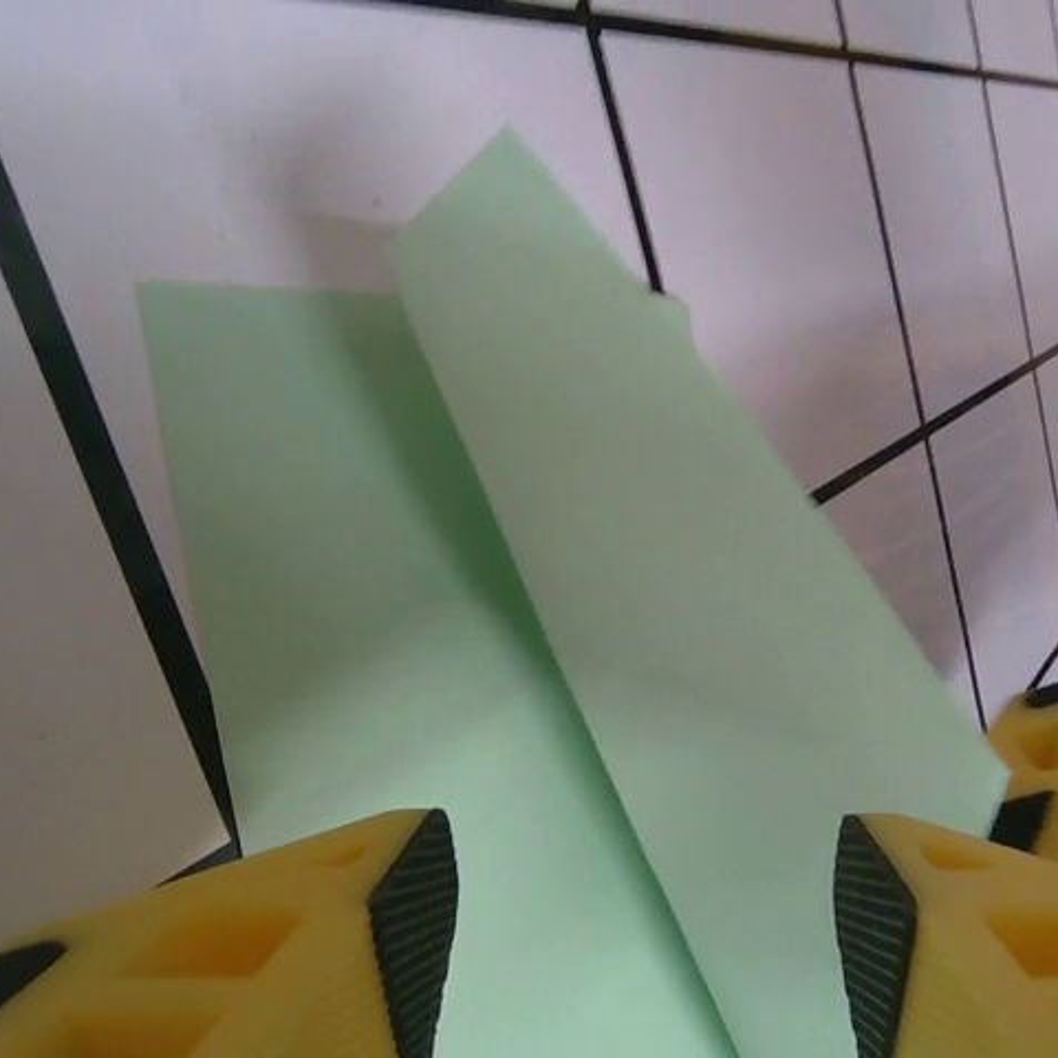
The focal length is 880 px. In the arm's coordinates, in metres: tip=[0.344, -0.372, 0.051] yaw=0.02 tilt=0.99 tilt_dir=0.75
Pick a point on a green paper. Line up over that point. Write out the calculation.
Green paper: at (380, 662)
Where the gripper would land: (429, 807)
Offset right in the picture: about -0.009 m
Offset up in the picture: about 0.020 m
Picture right, in the arm's axes = (cos(yaw), sin(yaw)) = (cos(0.02), sin(0.02)) = (1.000, 0.020)
Picture up, in the arm's axes = (-sin(yaw), cos(yaw)) = (-0.020, 1.000)
Move = offset right * picture right + offset up * picture up = -0.009 * (1.000, 0.020) + 0.020 * (-0.020, 1.000) = (-0.009, 0.020) m
Target = tip + move = (0.344, -0.372) + (-0.009, 0.020) = (0.335, -0.352) m
Length of the move = sqrt((-0.009)^2 + 0.020^2) = 0.022 m
Lined up before the move (within 0.02 m)? 0.022 >= 0.02, so no
